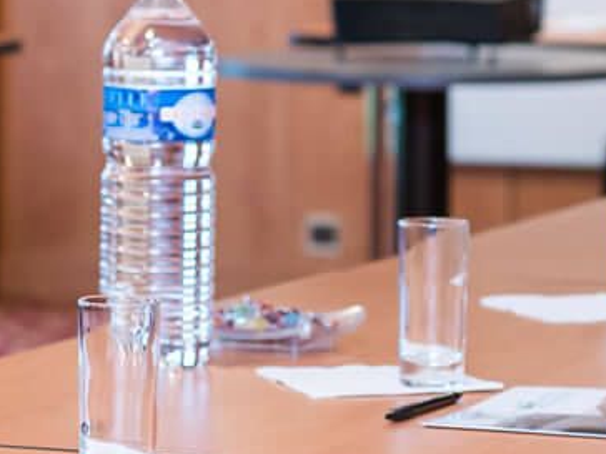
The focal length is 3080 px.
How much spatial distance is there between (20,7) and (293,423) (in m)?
5.66

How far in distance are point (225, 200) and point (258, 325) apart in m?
5.05

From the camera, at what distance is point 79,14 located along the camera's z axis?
7.73m

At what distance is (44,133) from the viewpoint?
782 centimetres

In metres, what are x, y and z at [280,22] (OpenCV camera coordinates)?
(-0.06, -0.50, 7.58)

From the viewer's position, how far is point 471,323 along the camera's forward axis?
270 centimetres

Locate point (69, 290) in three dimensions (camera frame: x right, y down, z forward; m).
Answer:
(-0.59, 0.16, 7.79)

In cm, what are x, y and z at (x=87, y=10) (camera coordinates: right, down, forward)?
(-54, -54, 772)

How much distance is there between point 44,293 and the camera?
25.6 feet

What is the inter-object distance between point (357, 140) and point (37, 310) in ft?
2.95

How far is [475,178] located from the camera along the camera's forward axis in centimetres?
752

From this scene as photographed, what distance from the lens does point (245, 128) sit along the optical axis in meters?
7.65

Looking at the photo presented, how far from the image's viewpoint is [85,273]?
773cm

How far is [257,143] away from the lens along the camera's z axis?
7.65m

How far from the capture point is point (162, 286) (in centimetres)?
286
